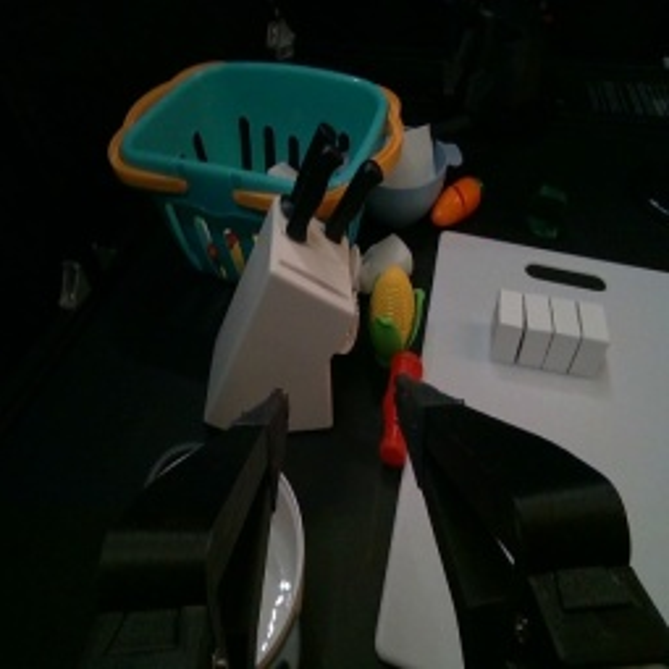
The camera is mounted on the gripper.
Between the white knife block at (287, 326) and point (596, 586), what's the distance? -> approx. 229 mm
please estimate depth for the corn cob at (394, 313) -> approx. 347 mm
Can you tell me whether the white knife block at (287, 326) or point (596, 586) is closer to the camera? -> point (596, 586)
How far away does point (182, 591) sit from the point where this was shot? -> approx. 69 mm
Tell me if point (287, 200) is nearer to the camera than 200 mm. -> nope
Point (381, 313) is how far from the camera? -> approx. 349 mm
